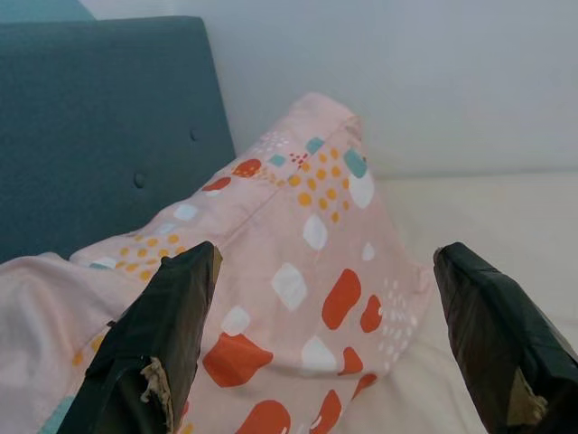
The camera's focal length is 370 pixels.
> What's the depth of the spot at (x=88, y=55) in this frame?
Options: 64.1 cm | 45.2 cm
45.2 cm
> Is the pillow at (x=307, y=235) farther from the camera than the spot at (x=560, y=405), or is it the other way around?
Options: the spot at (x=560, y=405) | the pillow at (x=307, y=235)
the pillow at (x=307, y=235)
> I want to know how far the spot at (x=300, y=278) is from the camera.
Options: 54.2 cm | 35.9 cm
35.9 cm
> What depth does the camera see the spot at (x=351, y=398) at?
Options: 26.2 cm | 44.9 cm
44.9 cm
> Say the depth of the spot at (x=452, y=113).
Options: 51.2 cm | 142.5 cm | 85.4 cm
85.4 cm
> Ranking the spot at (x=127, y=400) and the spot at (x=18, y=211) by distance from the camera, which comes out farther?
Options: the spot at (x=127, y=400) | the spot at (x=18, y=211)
the spot at (x=18, y=211)
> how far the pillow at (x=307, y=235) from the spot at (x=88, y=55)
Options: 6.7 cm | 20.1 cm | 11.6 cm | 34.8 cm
34.8 cm
